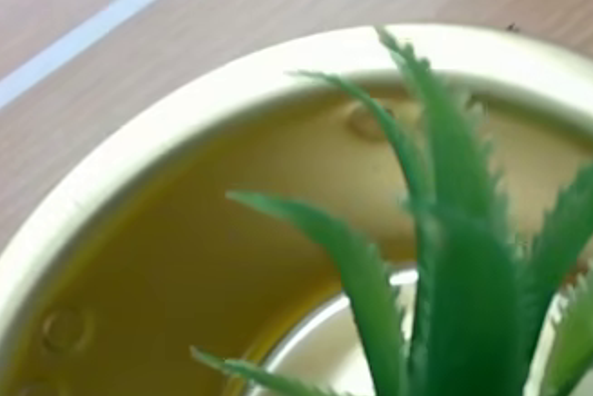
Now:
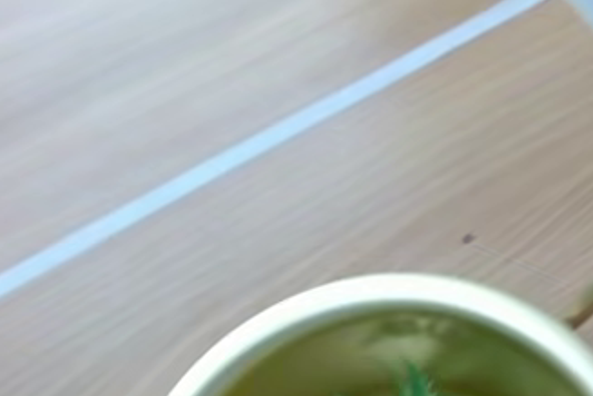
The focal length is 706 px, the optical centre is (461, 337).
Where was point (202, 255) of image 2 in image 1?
[155, 89]
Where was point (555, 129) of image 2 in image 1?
out of view
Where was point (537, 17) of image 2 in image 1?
out of view
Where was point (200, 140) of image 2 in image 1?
out of view
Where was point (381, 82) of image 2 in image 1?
out of view
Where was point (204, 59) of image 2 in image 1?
out of view
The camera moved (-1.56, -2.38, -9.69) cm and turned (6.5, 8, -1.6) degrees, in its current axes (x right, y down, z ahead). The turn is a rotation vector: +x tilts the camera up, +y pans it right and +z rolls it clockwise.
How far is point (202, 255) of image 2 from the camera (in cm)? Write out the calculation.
Same point in image 1: (155, 89)
Lens distortion: small
With the camera's turn undone = (155, 89) rotated by (-6.5, -8, 1.6) degrees = (49, 151)
Shift in x = 49 − 202 = -153 px
Pixels from centre = 49 − 461 = -412 px
Depth = (focal length × move right − pixels from centre × move ahead) / shift = (706 × (-1.56) − (-412) × (-9.69)) / (-153) = (-1101.36 − 3992.28) / (-153) = -5093.64 / (-153) = 33.3 cm
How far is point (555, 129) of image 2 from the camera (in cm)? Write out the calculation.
Same point in image 1: out of view, so can't triangulate
Estimated depth ≈ 33.7 cm
